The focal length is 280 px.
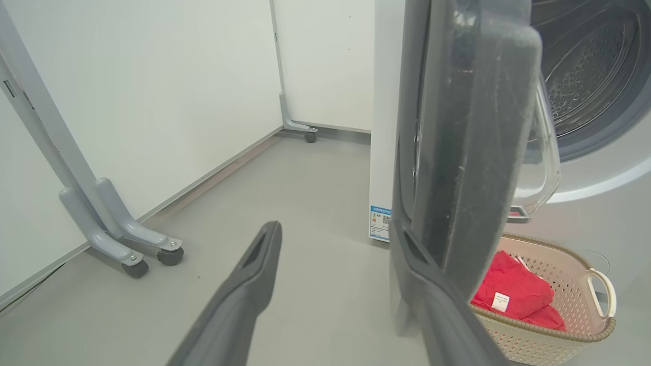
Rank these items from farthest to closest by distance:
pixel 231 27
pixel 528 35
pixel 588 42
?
pixel 231 27
pixel 588 42
pixel 528 35

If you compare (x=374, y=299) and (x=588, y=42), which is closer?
(x=588, y=42)

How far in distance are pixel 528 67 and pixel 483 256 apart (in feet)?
0.259

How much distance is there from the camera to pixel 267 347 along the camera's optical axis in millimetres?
496

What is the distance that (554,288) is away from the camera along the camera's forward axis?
0.519m

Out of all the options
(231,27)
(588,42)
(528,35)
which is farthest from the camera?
(231,27)

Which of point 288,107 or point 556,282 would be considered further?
point 288,107

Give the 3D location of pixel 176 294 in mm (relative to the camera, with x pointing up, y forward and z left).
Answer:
(-241, 574, 320)

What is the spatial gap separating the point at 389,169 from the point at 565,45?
0.380m

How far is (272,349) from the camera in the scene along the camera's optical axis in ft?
1.619

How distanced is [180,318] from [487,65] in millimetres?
637

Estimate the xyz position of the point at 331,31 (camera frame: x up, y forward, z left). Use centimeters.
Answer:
(65.7, 120.6, -2.8)

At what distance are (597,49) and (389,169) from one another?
1.346ft

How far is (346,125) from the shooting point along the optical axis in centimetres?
138.8

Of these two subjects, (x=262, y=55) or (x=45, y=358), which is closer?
(x=45, y=358)

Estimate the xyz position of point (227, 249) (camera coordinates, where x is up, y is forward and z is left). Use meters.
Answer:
(-0.170, 0.688, 0.246)

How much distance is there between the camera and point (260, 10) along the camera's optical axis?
1222mm

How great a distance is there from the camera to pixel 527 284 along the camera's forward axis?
1.624 ft

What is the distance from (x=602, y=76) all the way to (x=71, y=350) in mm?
1043

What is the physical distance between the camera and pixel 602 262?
0.534m

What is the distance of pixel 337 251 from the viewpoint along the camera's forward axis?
2.333 feet

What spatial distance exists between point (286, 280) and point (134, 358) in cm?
31.1

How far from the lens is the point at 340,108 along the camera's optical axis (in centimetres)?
136.2
